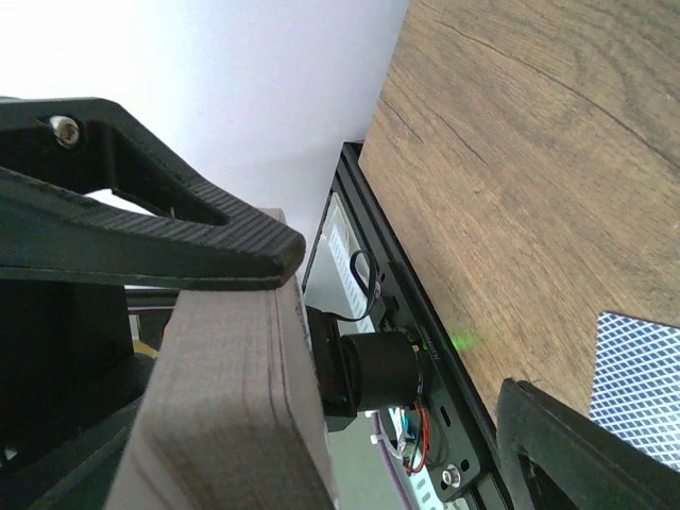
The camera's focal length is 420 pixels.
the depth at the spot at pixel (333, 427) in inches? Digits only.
11.8

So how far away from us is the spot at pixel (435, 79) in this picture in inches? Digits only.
13.5

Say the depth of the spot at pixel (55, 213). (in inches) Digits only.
2.6

